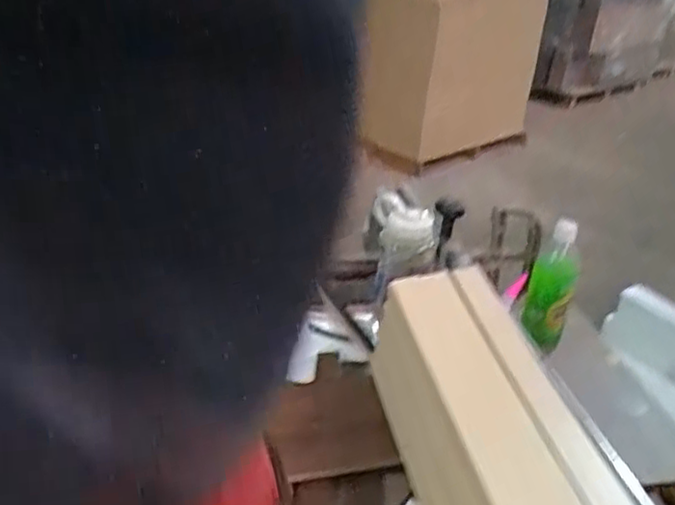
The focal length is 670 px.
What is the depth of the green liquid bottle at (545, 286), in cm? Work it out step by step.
Opposite edges: (570, 219), (535, 346)
True size ≈ 19.7 cm
Size in pixels = sqrt((570 - 535)^2 + (346 - 219)^2) = 132 px
Depth = focal length * true size / size in pixels = 670 * 19.7 / 132 = 100.0 cm
